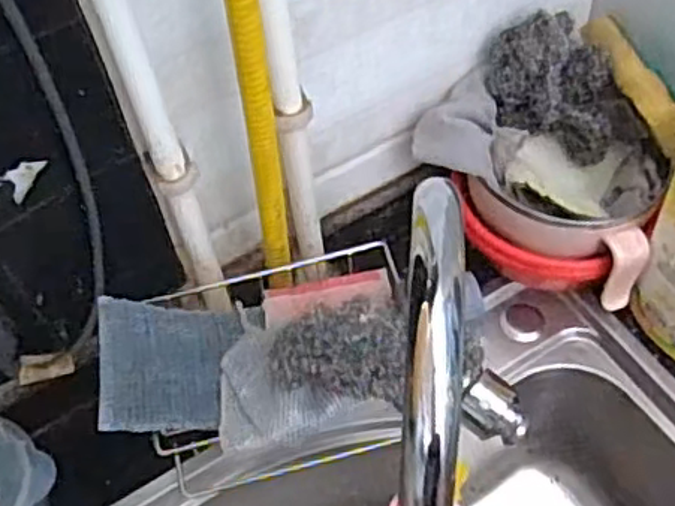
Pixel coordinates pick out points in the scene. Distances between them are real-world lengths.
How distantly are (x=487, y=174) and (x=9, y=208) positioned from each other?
0.349 m

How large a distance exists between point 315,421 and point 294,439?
1.6 centimetres

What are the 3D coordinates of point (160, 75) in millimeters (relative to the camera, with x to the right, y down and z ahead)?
(-109, -109, 521)

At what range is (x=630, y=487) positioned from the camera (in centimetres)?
78.2

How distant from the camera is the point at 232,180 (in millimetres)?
635

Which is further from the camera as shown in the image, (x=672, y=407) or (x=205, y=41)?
(x=672, y=407)

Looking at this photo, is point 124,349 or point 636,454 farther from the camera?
point 636,454

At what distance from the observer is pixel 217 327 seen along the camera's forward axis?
1.849 ft

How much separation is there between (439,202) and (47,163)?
0.892ft

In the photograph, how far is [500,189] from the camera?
2.180 feet

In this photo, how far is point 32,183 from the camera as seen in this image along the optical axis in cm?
52.9

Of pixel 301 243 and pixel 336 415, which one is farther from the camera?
pixel 301 243

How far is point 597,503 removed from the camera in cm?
79.0

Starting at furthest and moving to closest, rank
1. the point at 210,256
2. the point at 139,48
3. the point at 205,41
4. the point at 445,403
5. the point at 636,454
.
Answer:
the point at 636,454 > the point at 210,256 > the point at 205,41 > the point at 139,48 > the point at 445,403

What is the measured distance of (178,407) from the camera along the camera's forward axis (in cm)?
52.9

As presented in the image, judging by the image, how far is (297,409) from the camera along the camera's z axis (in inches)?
19.60

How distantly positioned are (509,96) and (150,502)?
0.428m

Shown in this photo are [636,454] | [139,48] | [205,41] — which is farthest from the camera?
[636,454]

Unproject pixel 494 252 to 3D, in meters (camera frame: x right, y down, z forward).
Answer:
(0.130, -0.001, 0.695)

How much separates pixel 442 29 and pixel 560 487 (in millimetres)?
444

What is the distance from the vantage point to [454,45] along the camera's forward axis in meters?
0.672

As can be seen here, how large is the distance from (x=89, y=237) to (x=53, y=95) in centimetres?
13.0

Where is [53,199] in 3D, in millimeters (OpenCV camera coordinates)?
(-183, -34, 546)
